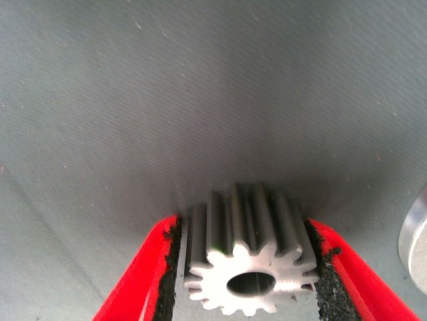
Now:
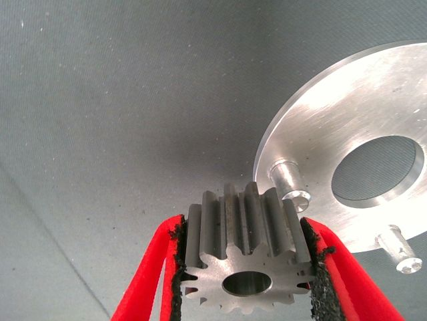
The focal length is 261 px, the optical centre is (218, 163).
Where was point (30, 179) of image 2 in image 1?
[69, 217]
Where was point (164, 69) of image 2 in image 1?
[329, 44]
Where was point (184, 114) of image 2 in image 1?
[336, 124]
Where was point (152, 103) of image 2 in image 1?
[289, 105]
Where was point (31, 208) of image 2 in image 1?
[68, 253]
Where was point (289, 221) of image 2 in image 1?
on the gripper
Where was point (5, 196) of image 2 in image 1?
[31, 238]
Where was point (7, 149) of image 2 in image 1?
[37, 176]
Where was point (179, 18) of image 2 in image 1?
out of view
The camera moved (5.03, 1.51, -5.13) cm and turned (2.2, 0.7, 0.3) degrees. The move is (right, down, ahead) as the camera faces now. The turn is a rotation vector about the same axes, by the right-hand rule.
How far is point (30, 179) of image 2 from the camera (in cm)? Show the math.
Match in image 1: (69, 217)
Lens distortion: small
Corrected for the turn = (69, 217) rotated by (-2.2, -0.7, -0.3) degrees = (64, 229)
Shift in y = 229 - 179 = 50 px
Pixels from centre = 229 - 163 = 66 px
Depth = (focal length * move down - pixels from centre * move ahead) / shift = (261 * 1.51 - 66 * (-5.13)) / 50 = (394.11 - (-338.58)) / 50 = 732.69 / 50 = 14.7 cm
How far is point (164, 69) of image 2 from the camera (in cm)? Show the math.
Match in image 1: (329, 44)
Lens distortion: small
Corrected for the turn = (329, 44) rotated by (-2.2, -0.7, -0.3) degrees = (323, 56)
Shift in x = 323 - 164 = 159 px
Pixels from centre = 323 - 218 = 105 px
Depth = (focal length * move right - pixels from centre * move ahead) / shift = (261 * 5.03 - 105 * (-5.13)) / 159 = (1312.83 - (-538.65)) / 159 = 1851.48 / 159 = 11.6 cm
